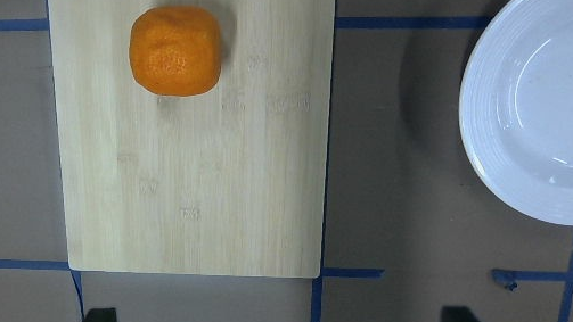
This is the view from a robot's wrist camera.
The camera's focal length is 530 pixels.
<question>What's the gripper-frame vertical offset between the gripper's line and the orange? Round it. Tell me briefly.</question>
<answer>9 cm up in the tool frame.</answer>
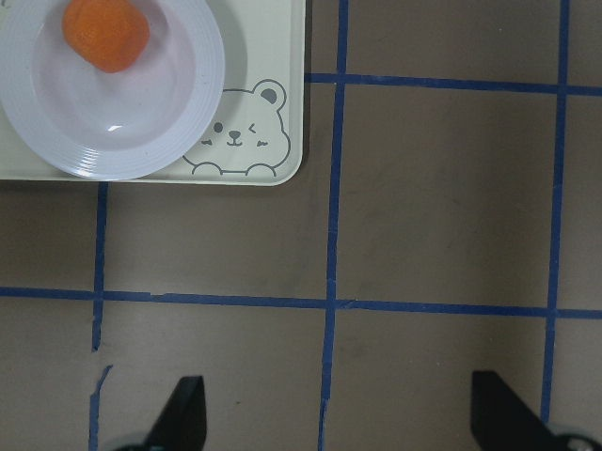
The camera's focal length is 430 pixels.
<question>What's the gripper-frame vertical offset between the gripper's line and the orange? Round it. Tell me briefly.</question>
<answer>21 cm up in the tool frame.</answer>
